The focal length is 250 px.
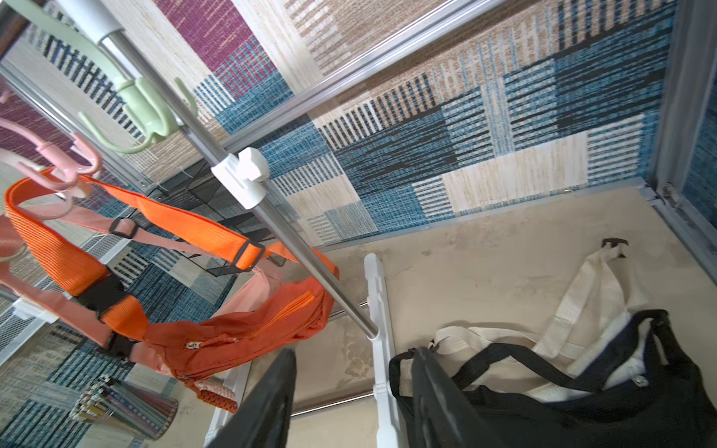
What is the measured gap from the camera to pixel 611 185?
476mm

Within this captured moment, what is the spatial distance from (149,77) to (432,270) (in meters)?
0.52

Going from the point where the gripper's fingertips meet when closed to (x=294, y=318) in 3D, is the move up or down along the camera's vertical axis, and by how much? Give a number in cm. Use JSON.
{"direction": "down", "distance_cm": 8.8}

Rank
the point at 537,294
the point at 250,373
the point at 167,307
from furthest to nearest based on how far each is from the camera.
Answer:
the point at 167,307, the point at 250,373, the point at 537,294

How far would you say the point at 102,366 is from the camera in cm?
66.9

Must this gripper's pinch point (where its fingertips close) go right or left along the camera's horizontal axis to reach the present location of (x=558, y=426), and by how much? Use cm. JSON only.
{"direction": "right", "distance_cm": 22.5}

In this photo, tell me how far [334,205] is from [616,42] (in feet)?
1.95

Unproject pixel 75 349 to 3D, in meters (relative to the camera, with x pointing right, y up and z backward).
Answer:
(-0.703, -0.300, -0.635)

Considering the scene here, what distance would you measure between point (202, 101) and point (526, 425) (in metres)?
0.77

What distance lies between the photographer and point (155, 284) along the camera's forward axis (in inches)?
31.72

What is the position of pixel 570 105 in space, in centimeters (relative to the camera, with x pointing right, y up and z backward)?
(36.7, 18.3, -42.6)

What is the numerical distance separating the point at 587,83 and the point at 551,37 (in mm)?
98

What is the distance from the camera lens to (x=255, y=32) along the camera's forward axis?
1.470 feet

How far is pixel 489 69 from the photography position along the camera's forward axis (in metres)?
0.42

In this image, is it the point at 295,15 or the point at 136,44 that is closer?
the point at 295,15

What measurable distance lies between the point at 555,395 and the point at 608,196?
0.36 m

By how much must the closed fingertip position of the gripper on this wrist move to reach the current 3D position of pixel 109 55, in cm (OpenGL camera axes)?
(-18.4, 16.7, -9.3)

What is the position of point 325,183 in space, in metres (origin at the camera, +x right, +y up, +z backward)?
(-0.076, 0.095, -0.669)

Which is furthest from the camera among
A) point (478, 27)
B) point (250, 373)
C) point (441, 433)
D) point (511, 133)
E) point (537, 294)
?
point (250, 373)

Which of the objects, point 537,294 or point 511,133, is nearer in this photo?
point 537,294

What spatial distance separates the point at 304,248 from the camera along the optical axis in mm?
320

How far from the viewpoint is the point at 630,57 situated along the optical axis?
36.9 cm

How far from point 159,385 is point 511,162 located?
3.628 feet

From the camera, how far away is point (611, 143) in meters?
0.45

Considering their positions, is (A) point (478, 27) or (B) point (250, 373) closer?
(A) point (478, 27)

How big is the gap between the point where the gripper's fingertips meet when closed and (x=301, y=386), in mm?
514

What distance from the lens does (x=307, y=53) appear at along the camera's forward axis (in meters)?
0.46
